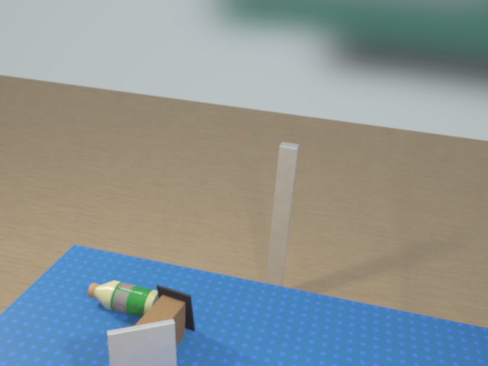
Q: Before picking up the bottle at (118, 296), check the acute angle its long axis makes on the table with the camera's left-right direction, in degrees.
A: around 16 degrees
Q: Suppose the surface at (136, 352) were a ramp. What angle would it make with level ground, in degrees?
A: around 77 degrees
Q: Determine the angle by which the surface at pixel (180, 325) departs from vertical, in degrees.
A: around 0 degrees
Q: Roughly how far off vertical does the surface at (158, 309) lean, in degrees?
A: around 90 degrees
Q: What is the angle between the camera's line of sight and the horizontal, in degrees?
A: around 25 degrees
